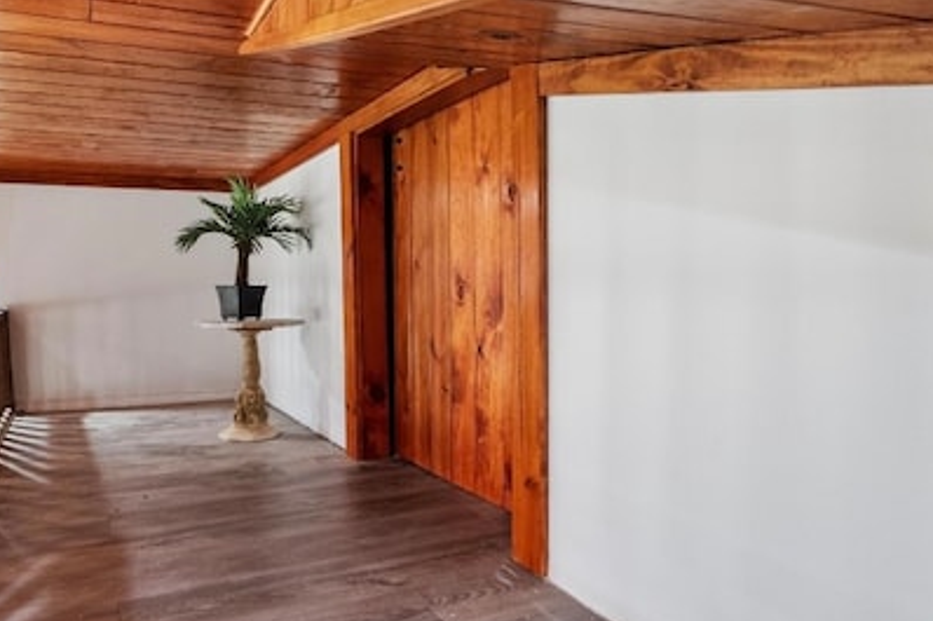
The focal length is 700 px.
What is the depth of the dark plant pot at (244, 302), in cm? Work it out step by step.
Edge pixels: (215, 290), (266, 290)
Real span ≈ 28.0 cm
Apparent span = 266 − 215 = 51 px
Depth = focal length × real span / apparent span = 700 × 28.0 / 51 = 384.3 cm
